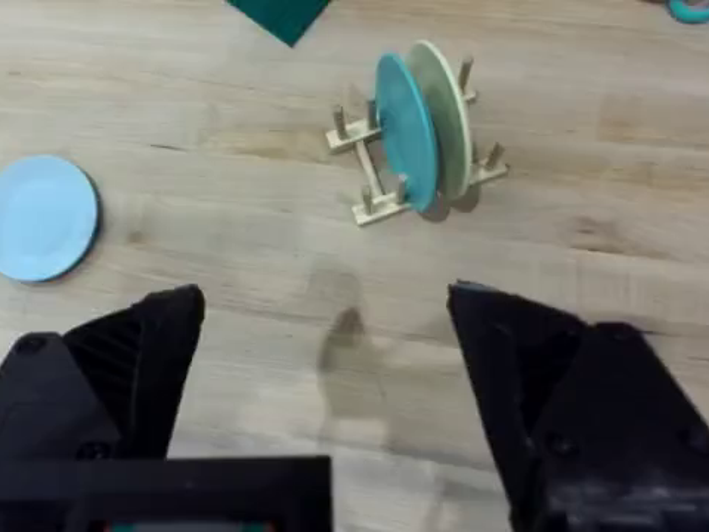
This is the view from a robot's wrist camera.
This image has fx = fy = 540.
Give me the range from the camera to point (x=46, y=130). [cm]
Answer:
48.6 centimetres
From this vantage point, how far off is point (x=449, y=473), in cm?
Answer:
42.2 centimetres
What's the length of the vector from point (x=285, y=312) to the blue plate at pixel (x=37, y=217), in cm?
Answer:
24.3 centimetres
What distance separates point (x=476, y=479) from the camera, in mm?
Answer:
421 millimetres
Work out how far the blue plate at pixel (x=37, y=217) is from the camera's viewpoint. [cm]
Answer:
47.0 centimetres
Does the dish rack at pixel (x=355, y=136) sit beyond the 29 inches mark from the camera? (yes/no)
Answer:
No
